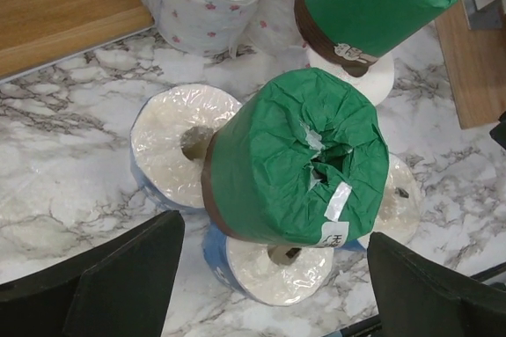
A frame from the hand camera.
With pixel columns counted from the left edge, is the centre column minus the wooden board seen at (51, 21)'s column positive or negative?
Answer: positive
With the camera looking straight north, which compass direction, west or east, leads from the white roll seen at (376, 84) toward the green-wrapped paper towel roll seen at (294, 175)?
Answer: west
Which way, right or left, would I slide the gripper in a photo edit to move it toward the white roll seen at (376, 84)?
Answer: right
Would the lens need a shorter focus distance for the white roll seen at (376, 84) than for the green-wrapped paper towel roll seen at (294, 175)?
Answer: no
